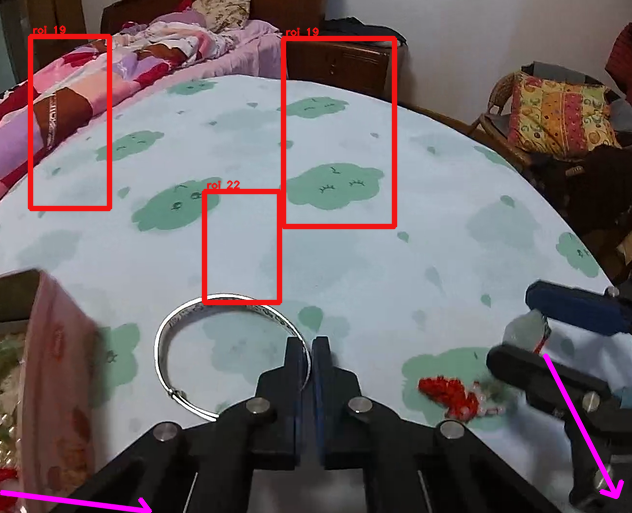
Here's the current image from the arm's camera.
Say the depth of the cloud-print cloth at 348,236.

Approx. 0.168 metres.

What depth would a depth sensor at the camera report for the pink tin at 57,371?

Approx. 0.082 metres.

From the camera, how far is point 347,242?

Approx. 0.166 metres.

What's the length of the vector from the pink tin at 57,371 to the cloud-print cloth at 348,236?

Approx. 0.163 metres.

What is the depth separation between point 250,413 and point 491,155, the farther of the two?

Approx. 0.159 metres.

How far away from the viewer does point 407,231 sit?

Approx. 0.172 metres.

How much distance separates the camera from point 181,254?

Approx. 0.156 metres.

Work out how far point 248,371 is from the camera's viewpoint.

Approx. 0.119 metres.

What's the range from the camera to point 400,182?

Approx. 0.200 metres.

